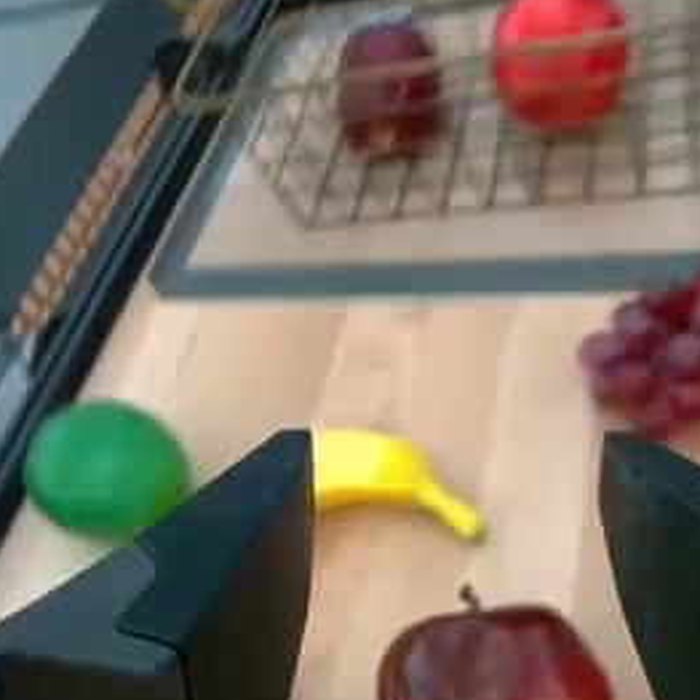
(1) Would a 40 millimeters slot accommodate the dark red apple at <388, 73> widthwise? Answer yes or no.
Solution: No.
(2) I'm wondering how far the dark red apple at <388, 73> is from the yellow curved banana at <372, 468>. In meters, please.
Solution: 0.224 meters.
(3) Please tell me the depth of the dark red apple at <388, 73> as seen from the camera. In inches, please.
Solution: 18.7 inches.
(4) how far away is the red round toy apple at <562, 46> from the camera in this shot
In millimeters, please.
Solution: 418 millimeters.
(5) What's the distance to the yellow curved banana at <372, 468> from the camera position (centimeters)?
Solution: 37.9 centimeters.
